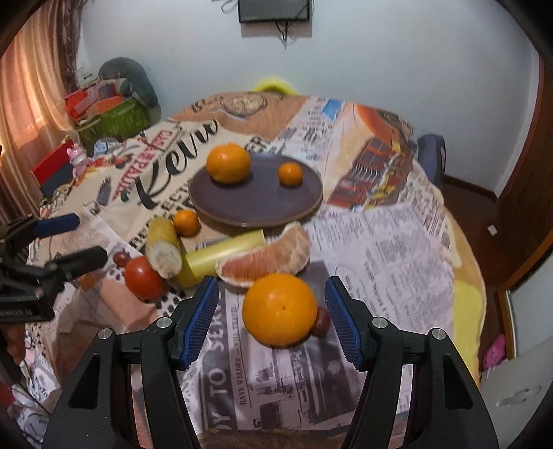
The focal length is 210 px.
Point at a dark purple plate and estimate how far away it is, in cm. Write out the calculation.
Location: (258, 201)
Edge pixels: (189, 188), (322, 193)
Apparent size = √((322 − 189)² + (193 − 188)²) = 133 px
Actual size ≈ 18.8 cm
Depth = focal length × actual size / apparent size = 210 × 18.8 / 133 = 29.7 cm
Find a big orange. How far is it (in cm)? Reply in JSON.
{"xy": [279, 307], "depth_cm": 15.6}
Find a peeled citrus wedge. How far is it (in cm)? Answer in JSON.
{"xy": [287, 256], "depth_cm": 21.1}
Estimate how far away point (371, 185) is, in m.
0.31
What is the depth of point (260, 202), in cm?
29.6
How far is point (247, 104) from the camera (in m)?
0.52
